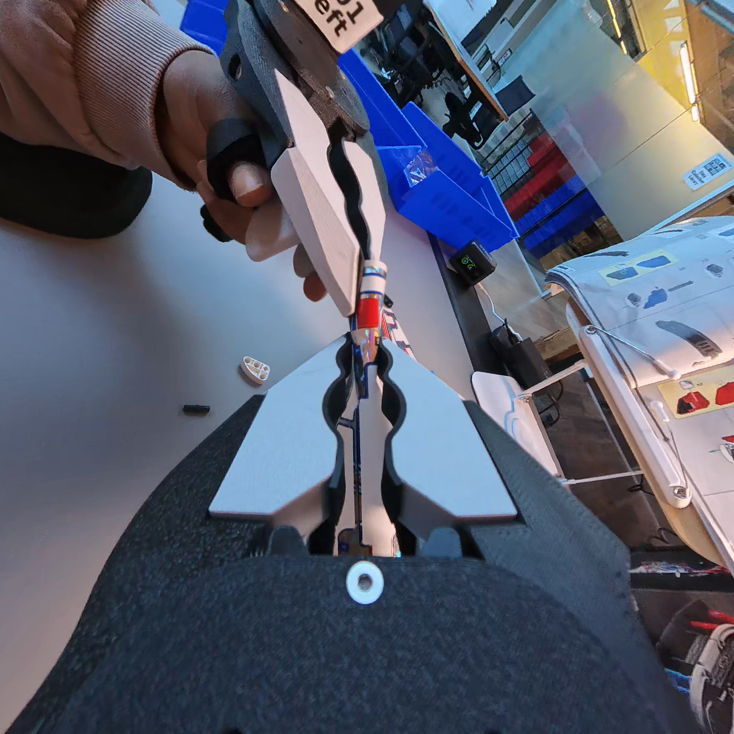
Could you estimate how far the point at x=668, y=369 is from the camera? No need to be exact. Looks like 33cm.
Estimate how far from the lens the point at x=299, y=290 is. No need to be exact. Approximately 34cm.
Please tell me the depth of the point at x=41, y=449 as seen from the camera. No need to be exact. 17cm.
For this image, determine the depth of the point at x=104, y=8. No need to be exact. It's roughly 16cm from the lens.
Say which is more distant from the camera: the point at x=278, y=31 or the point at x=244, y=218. It's the point at x=244, y=218.
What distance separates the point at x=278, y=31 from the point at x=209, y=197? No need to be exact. approx 8cm
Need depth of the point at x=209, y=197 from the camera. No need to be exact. Close to 18cm.
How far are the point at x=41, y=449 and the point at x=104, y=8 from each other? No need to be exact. My estimate is 23cm.
